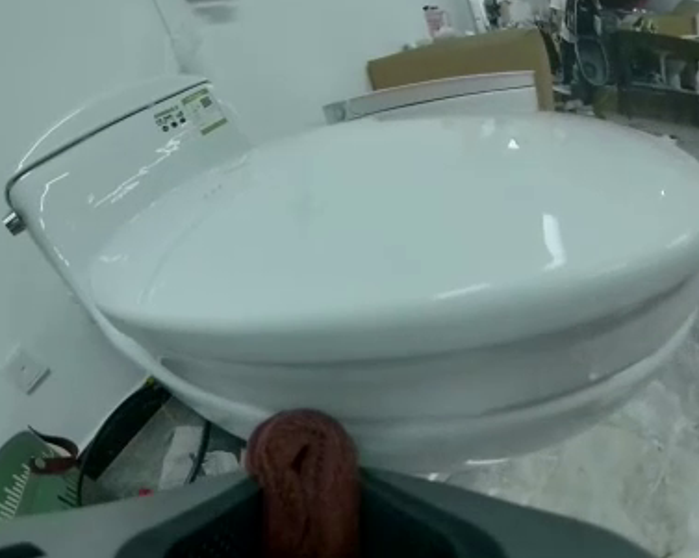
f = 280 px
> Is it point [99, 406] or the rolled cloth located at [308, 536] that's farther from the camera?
Point [99, 406].
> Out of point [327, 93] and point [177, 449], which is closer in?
Point [177, 449].
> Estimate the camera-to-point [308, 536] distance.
6.8 cm.
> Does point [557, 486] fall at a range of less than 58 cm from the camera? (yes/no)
Yes.
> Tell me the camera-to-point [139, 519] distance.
4.2 cm.
